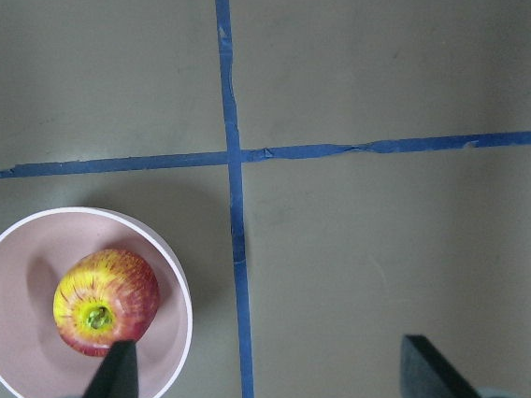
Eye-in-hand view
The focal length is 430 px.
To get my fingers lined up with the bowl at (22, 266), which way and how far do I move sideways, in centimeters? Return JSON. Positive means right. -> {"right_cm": -17.0}
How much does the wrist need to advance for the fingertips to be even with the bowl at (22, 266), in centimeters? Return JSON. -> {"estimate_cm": 16.2}
